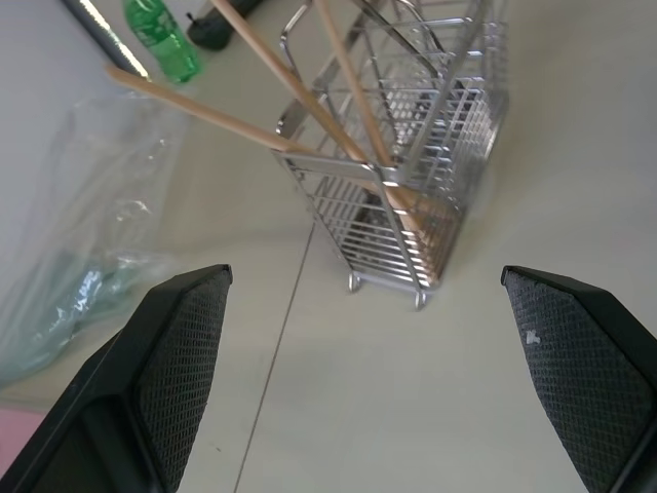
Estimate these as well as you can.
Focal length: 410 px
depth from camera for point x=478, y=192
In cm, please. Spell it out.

Thirty-two centimetres.

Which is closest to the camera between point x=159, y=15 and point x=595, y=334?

Point x=595, y=334.

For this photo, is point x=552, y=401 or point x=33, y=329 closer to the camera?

Point x=552, y=401.

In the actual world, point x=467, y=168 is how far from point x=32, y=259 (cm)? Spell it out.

Forty-seven centimetres.

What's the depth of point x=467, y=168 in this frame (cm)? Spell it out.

Thirty-one centimetres.

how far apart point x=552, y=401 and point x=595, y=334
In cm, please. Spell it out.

Two centimetres.

